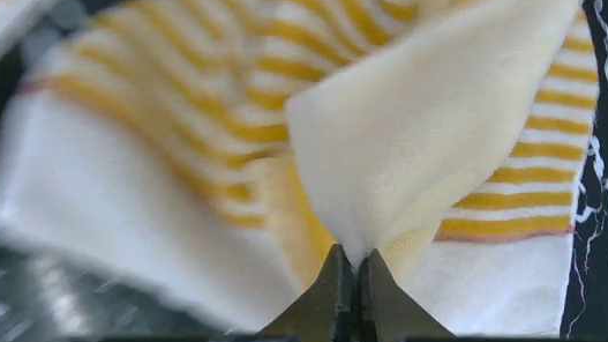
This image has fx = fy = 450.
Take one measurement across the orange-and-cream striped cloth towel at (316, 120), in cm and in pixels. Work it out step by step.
Physical size ≈ 32.3 cm
Endpoints: (8, 114), (590, 126)
Size in the image = √((590 − 8)² + (126 − 114)²) = 582 px
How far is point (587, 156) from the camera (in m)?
0.301
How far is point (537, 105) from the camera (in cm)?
27.4
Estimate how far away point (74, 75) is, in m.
0.186
